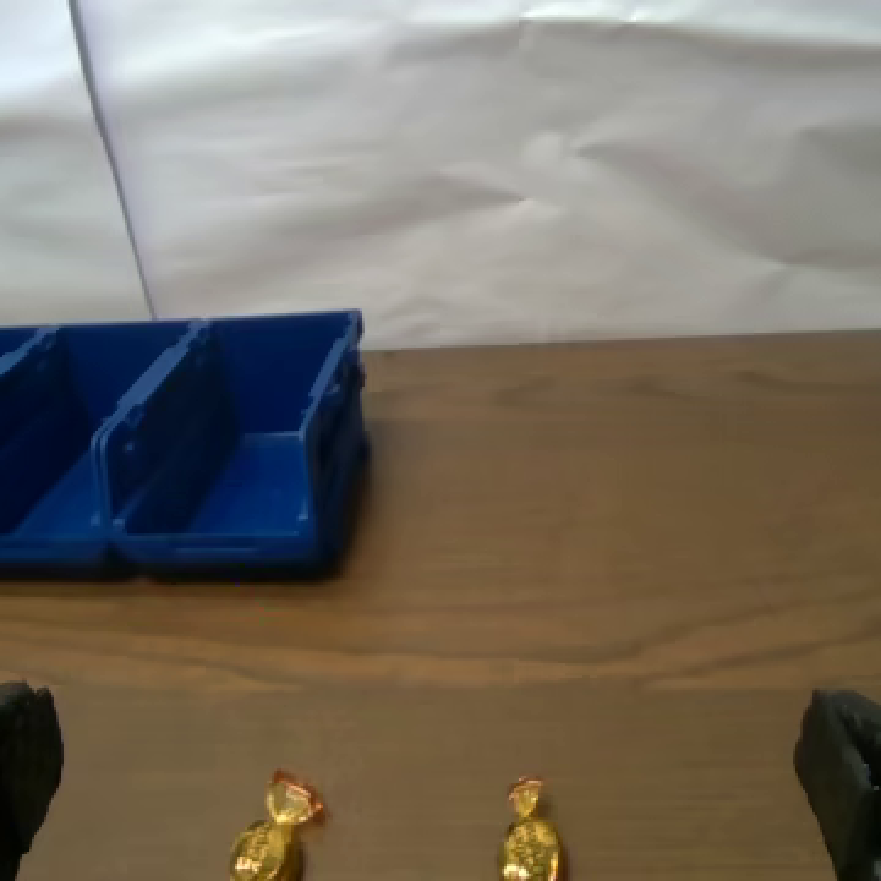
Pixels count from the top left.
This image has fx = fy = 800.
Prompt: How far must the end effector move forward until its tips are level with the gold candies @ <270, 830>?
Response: 9.9 cm

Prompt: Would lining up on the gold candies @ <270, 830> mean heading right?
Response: no

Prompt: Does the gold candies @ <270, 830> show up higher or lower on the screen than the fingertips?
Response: lower

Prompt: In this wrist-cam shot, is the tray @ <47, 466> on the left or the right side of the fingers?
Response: left

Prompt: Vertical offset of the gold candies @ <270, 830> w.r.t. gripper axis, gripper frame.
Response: down: 16.4 cm

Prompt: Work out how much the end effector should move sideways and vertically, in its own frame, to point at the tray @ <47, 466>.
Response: left: 23.7 cm; down: 16.0 cm

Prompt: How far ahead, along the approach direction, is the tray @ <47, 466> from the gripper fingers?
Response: 33.4 cm

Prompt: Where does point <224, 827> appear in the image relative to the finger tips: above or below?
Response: below

